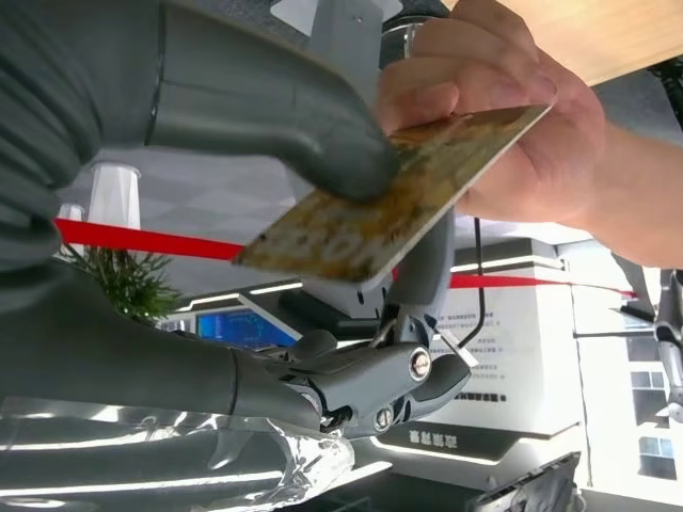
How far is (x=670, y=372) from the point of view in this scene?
1.590 m

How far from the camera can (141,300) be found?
8.475 feet

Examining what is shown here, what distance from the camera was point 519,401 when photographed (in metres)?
4.314

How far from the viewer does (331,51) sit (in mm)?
1250

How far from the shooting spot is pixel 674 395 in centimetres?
157.5

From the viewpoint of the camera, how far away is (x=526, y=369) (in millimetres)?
4306

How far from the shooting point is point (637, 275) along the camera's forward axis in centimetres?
275.2

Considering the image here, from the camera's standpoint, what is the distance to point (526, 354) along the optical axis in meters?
4.325

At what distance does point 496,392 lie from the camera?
4481 millimetres
